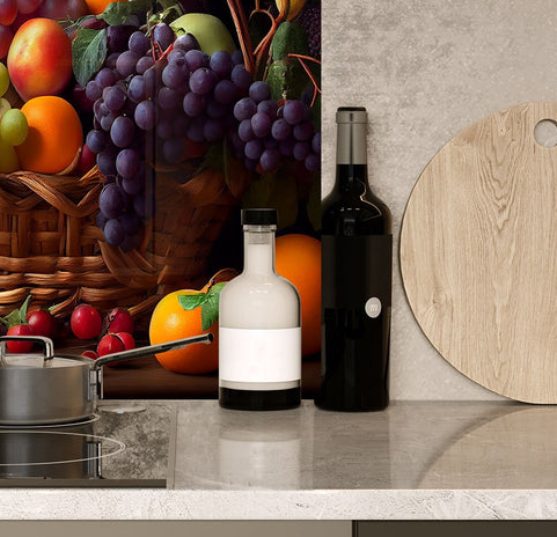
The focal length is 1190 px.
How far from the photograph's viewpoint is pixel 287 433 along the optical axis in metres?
1.56

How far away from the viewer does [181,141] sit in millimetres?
1806

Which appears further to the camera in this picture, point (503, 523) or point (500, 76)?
point (500, 76)

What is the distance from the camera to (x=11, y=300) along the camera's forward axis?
71.3 inches

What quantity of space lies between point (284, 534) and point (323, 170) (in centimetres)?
71

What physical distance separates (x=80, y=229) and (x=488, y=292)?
62 cm

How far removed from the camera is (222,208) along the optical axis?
71.6 inches

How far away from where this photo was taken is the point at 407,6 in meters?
1.83

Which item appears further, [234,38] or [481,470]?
[234,38]

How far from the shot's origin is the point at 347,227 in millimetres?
1710

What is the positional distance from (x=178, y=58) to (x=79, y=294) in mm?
393

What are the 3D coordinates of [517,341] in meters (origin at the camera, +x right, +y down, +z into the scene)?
(0.36, 0.11, 1.85)

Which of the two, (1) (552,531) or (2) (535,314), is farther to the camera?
(2) (535,314)

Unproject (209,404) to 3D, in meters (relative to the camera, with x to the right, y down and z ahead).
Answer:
(-0.10, 0.20, 1.77)

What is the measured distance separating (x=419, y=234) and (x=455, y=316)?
0.44ft

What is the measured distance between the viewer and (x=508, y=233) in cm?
184

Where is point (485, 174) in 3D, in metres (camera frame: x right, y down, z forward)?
(0.31, -0.14, 1.84)

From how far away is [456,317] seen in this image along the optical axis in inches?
72.6

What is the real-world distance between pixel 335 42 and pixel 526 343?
0.54m

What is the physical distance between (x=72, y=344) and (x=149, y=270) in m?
0.17

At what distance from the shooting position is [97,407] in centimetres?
168
